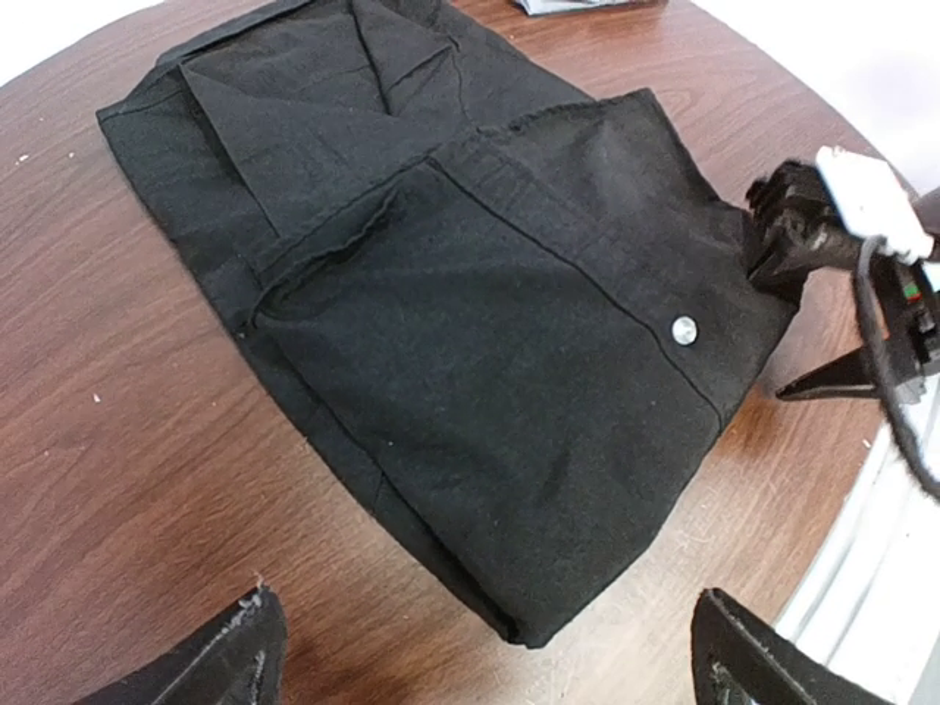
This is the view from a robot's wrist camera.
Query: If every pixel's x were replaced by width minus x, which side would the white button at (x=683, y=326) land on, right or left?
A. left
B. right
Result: A
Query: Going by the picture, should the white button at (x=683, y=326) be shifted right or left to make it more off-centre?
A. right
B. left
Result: A
